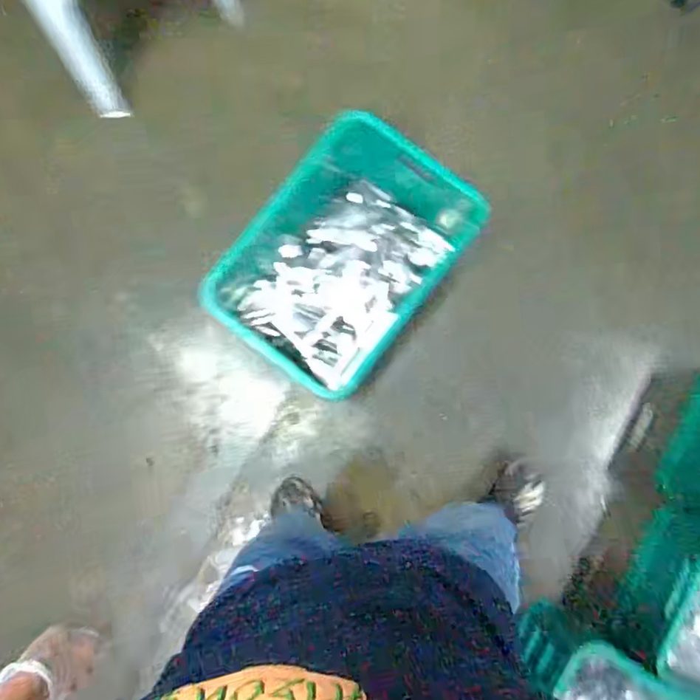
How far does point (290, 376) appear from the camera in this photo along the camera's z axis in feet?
4.866

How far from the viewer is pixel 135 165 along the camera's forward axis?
1632 millimetres

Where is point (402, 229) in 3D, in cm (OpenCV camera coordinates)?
(13.5, -31.2, 150.0)

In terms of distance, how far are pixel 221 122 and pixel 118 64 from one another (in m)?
0.288

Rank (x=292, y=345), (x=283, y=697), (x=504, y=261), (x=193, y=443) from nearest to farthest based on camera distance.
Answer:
(x=283, y=697) < (x=504, y=261) < (x=292, y=345) < (x=193, y=443)

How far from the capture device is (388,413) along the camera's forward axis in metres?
1.474

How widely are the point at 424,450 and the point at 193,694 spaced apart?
1197 millimetres

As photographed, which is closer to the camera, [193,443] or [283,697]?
[283,697]

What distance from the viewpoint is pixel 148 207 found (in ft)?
5.523

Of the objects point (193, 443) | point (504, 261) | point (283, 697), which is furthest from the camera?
point (193, 443)

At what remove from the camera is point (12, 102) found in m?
1.404

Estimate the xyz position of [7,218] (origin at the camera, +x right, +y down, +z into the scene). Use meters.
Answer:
(-0.889, -0.340, 1.504)

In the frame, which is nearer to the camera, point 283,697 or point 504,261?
point 283,697

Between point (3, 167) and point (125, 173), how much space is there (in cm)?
29.4

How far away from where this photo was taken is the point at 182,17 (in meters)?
1.451

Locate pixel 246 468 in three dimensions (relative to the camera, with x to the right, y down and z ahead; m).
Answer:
(-0.275, 0.316, 1.550)

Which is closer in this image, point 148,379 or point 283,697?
point 283,697

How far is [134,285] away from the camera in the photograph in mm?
1700

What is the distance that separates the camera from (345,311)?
1.458 metres

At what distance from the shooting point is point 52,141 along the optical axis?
1.501m

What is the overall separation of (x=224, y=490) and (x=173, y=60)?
3.728 feet

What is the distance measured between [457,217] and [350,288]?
321 mm

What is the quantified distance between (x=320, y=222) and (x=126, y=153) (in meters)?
0.601
